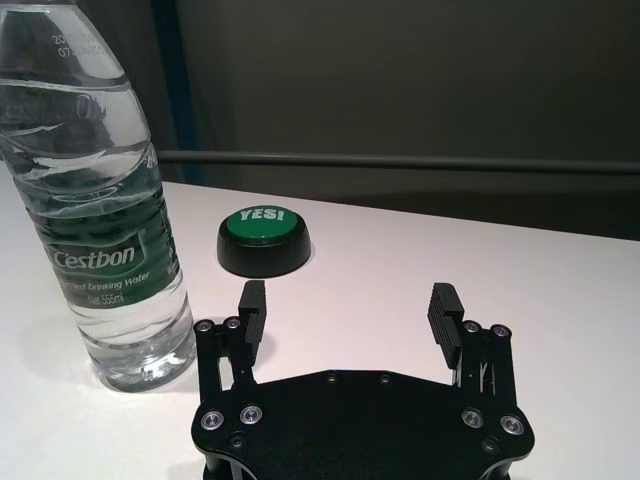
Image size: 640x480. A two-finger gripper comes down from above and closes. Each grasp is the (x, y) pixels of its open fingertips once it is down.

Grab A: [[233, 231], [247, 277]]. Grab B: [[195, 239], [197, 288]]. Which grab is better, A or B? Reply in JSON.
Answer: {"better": "A", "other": "misses"}

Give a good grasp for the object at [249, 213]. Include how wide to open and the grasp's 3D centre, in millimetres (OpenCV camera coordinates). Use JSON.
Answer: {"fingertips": [[216, 249], [313, 249]], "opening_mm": 90, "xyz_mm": [-53, 5, 365]}

